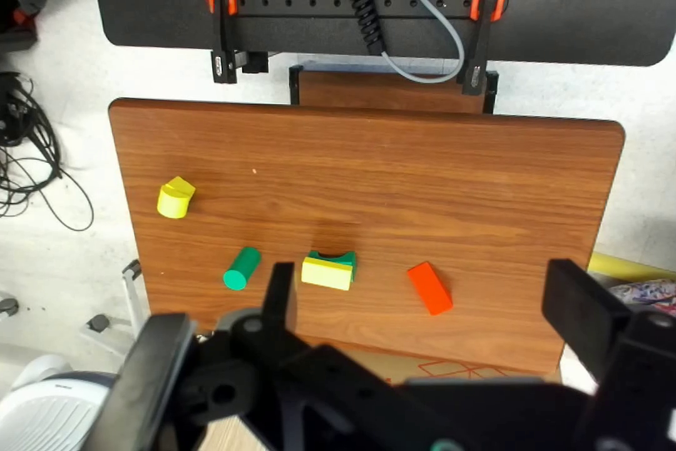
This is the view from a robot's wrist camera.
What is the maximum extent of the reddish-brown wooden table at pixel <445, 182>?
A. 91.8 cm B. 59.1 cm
B
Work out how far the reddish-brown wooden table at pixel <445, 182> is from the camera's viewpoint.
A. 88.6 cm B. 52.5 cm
B
